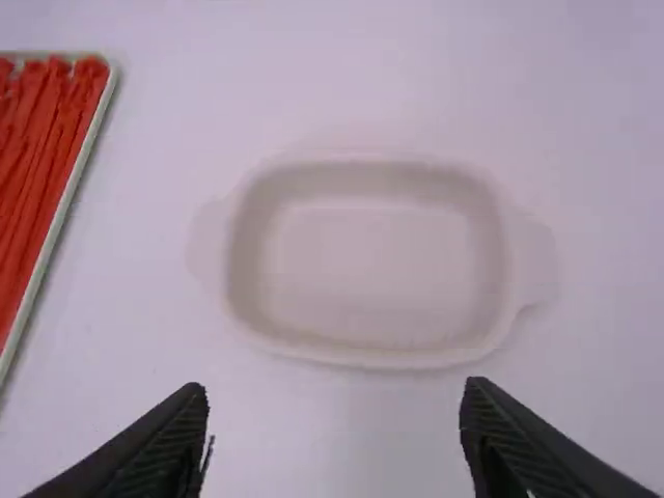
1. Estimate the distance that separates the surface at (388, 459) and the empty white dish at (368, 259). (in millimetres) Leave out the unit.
134
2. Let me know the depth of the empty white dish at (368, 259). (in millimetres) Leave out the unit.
304
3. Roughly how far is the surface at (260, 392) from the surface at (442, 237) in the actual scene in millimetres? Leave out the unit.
171
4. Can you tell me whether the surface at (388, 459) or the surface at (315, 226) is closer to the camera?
surface at (388, 459)
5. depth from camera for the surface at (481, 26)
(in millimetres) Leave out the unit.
380
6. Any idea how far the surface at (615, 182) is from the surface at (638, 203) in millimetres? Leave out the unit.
23
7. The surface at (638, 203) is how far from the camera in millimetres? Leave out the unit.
300
